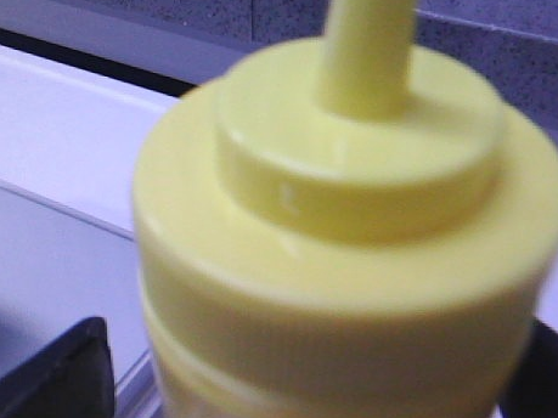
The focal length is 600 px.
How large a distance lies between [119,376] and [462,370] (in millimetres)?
161

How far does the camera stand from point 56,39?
0.468m

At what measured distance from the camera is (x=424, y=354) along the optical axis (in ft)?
0.215

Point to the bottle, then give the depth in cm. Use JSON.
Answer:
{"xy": [351, 271], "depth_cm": 6.5}

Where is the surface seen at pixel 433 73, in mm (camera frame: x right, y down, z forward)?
(21, -18, 79)

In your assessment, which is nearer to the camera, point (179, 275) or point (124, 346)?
point (179, 275)

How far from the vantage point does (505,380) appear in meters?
0.094

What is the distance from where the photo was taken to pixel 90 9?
425mm

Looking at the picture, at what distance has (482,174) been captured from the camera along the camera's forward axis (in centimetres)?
6.7

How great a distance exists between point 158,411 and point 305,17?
217 mm

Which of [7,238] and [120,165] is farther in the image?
[120,165]

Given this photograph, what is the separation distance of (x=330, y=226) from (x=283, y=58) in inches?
1.16

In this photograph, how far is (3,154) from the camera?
1.215 feet

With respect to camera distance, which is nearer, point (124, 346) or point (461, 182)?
point (461, 182)

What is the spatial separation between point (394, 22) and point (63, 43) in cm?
44.9

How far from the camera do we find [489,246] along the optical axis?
6.7 centimetres

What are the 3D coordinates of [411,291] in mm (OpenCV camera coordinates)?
(14, 9, 62)

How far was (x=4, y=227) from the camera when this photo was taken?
0.263 m
